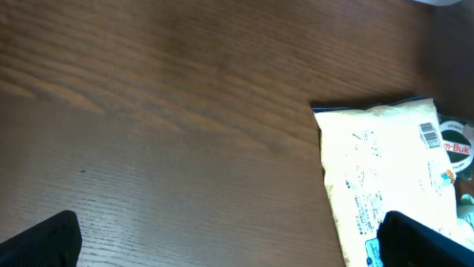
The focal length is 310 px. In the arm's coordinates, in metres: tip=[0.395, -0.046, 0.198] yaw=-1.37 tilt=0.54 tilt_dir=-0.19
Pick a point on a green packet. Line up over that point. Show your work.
Green packet: pixel (459, 129)
Spot straight below the gripper: (177, 163)
Gap right in the picture ≈ 0.299 m
Gap up in the picture ≈ 0.034 m
Picture right, in the arm's axes = (cos(yaw), sin(yaw)) = (cos(-1.37), sin(-1.37)) = (0.199, -0.980)
Picture up, in the arm's axes = (-sin(yaw), cos(yaw)) = (0.980, 0.199)
Move = gap right × picture right + gap up × picture up = 0.299 × (0.199, -0.980) + 0.034 × (0.980, 0.199) = (0.093, -0.286) m
Target = tip + move = (0.395, -0.046) + (0.093, -0.286) = (0.488, -0.332) m
Distance to move = √(0.093² + (-0.286)²) = 0.301 m
Lined up before the move (within 0.02 m)? 0.301 ≥ 0.02, so no
